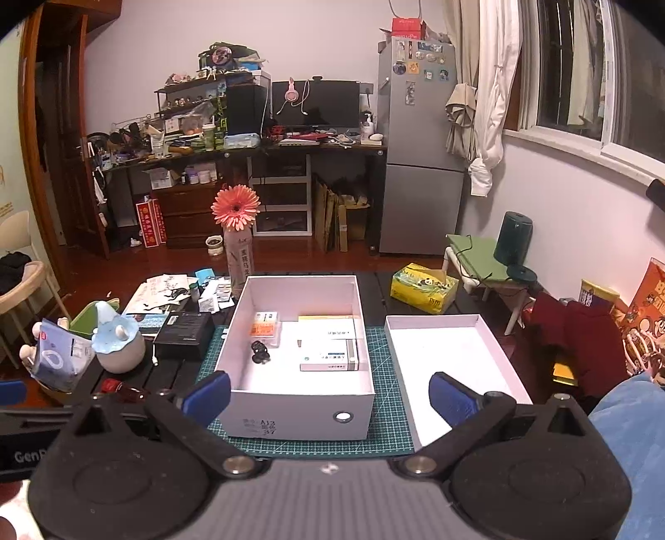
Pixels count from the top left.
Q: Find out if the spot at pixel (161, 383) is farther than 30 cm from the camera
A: yes
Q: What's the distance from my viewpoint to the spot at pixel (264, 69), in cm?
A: 170.1 cm
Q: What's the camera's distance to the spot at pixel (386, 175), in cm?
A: 168.9 cm
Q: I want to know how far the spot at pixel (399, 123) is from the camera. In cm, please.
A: 150.1 cm
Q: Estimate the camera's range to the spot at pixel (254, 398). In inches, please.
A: 14.2 in
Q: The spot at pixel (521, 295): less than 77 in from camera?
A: yes
